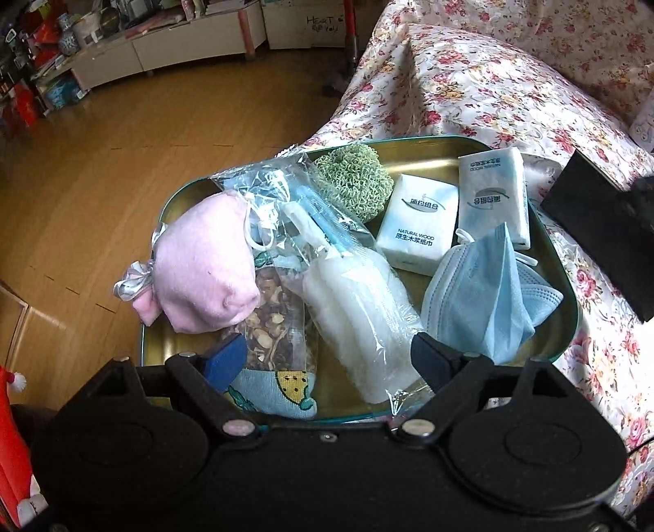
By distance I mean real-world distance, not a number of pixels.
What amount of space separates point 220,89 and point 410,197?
3.832 feet

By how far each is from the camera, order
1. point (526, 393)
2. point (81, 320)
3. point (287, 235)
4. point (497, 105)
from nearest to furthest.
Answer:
point (526, 393)
point (287, 235)
point (497, 105)
point (81, 320)

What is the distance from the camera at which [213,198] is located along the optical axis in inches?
6.74

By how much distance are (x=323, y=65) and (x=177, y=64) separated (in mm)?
872

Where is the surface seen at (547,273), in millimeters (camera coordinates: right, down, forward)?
(146, 4, 167)

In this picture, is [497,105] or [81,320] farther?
[81,320]

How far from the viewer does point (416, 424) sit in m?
0.06

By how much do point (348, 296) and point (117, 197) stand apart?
0.97 m

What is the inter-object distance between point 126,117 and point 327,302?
1.46 metres

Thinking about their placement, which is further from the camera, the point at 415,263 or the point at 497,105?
the point at 497,105

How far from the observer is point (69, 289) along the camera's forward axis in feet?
2.10

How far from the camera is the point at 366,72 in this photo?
50.7 cm

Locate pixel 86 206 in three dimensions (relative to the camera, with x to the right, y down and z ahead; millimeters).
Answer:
(-836, -210, 786)

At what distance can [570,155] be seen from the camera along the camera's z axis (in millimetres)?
254

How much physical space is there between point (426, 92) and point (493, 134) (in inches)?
4.93

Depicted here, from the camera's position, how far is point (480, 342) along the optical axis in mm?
142

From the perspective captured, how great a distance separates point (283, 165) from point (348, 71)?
0.94 meters

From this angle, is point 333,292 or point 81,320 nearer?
point 333,292

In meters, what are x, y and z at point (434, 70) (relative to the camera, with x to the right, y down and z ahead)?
(0.151, -0.286, 0.357)

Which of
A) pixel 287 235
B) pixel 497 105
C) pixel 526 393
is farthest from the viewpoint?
pixel 497 105

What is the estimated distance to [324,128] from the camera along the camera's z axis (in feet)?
1.28

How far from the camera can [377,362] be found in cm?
13.7

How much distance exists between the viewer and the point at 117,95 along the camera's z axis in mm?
1184
